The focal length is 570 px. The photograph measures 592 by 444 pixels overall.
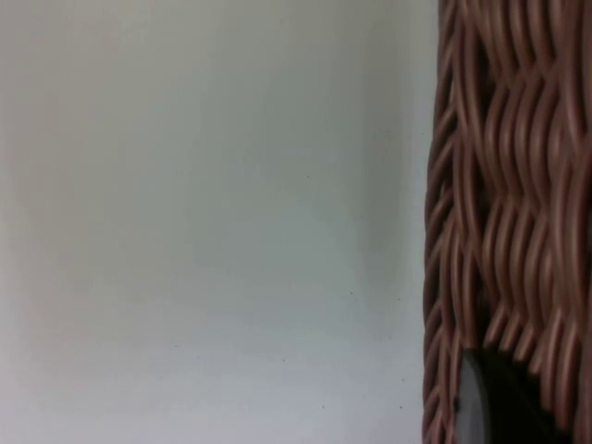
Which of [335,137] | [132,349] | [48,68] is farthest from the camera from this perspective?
[335,137]

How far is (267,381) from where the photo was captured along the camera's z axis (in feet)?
1.054

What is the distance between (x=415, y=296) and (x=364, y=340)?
0.044 m

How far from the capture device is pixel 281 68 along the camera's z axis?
0.309 metres

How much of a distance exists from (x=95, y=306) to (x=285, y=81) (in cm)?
15.3

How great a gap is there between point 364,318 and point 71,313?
6.56 inches

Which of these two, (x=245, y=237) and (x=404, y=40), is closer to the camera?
(x=245, y=237)

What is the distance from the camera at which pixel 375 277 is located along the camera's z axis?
1.140 feet

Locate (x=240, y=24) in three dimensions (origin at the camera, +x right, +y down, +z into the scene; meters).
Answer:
(-0.030, -0.108, 0.296)

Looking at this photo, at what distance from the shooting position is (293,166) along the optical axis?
31.7 centimetres

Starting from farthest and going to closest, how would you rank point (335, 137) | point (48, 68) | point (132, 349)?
1. point (335, 137)
2. point (132, 349)
3. point (48, 68)

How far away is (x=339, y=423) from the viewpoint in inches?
13.60

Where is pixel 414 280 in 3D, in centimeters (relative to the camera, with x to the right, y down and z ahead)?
(7.3, 3.1, 35.9)

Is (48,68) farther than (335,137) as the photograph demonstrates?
No

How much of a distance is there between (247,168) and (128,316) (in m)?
0.098

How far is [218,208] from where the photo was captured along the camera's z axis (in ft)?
0.983

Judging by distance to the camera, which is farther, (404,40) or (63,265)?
(404,40)

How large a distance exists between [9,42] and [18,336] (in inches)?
5.19

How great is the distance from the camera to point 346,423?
34.8 centimetres

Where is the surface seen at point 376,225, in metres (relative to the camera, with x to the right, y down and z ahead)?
(0.046, -0.004, 0.345)

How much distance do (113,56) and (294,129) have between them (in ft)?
0.326

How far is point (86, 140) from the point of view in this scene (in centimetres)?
26.8

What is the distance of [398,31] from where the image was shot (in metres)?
0.339
